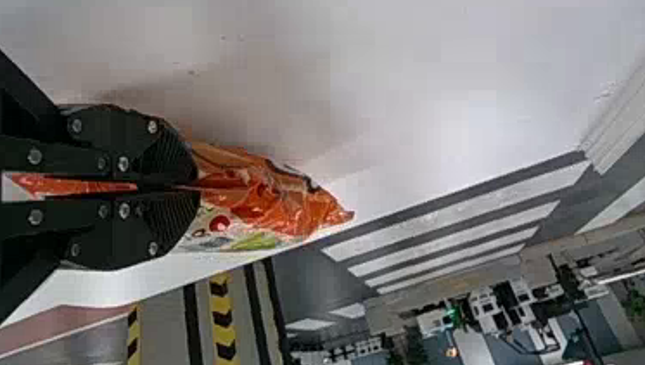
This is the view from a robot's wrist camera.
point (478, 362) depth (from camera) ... 479.2 inches
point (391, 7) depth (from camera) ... 9.5 inches
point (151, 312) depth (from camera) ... 94.2 inches
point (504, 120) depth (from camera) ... 15.9 inches
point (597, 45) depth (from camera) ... 13.0 inches
